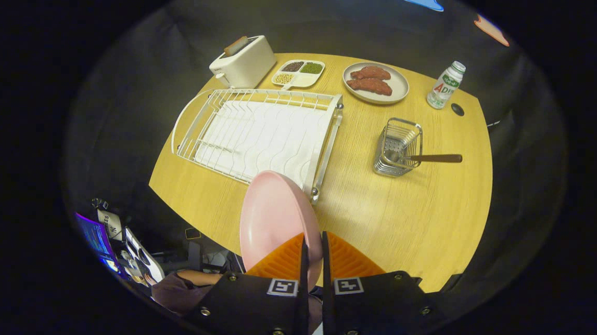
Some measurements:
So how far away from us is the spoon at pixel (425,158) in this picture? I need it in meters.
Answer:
About 0.216 m.
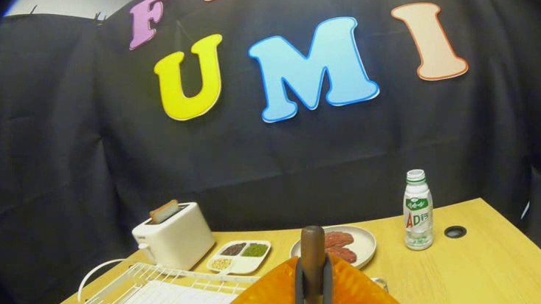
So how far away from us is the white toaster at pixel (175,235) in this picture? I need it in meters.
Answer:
About 0.549 m.
